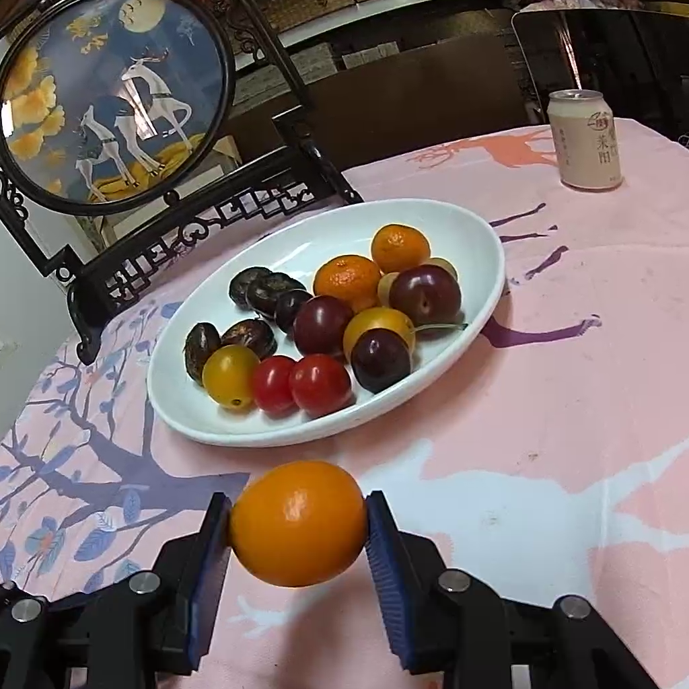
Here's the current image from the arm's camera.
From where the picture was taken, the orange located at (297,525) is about 10 centimetres away.
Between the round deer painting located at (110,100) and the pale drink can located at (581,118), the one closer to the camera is the pale drink can.
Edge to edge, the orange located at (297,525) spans 4 centimetres.
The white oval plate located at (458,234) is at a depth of 26 centimetres.
